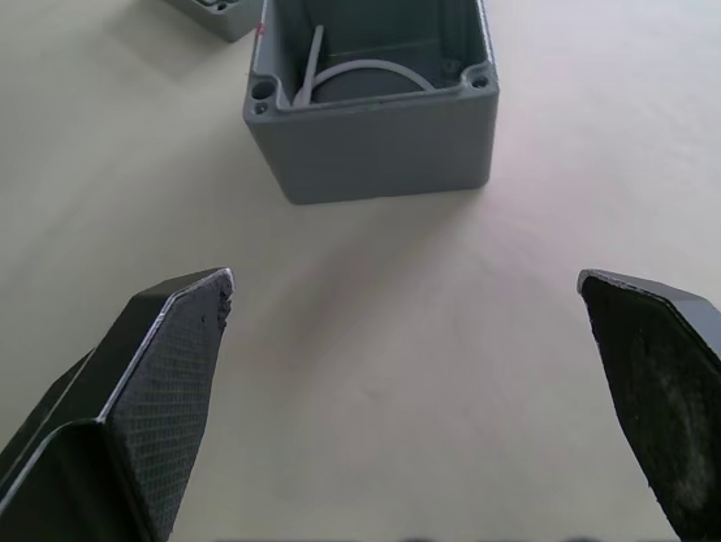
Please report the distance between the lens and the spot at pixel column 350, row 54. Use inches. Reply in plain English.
The distance between the lens and the spot at pixel column 350, row 54 is 8.0 in.
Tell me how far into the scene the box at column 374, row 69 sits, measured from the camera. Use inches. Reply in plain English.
From the viewpoint of this photo, the box at column 374, row 69 is 7.6 in away.
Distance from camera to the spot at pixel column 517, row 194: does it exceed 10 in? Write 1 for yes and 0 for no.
0
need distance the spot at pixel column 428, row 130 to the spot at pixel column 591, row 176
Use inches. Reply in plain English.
The distance separating the spot at pixel column 428, row 130 and the spot at pixel column 591, row 176 is roughly 2.2 in.
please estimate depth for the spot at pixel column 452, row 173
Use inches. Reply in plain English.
The spot at pixel column 452, row 173 appears at a camera distance of 6.2 in.
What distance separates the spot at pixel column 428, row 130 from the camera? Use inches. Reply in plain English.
The distance from the camera to the spot at pixel column 428, row 130 is 5.5 in.
